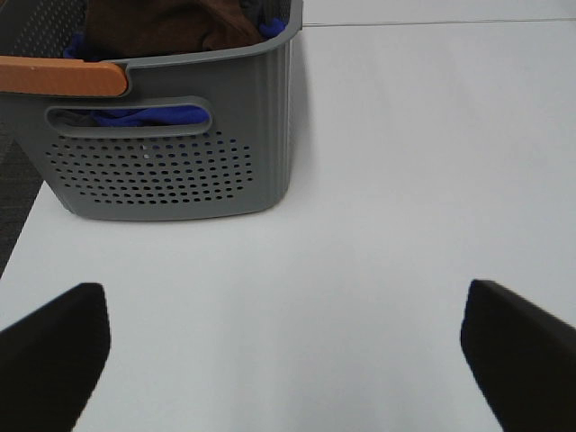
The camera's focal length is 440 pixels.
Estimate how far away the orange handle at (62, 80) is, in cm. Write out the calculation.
Actual size ≈ 2.5 cm
Opposite edges: (62, 95), (64, 58)
Size in pixels = √((64 - 62)² + (95 - 58)²) = 37 px
Distance from the camera = focal length × actual size / size in pixels = 440 × 2.5 / 37 = 29.7 cm
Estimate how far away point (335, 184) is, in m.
0.480
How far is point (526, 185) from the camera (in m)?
0.470
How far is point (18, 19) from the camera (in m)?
0.427
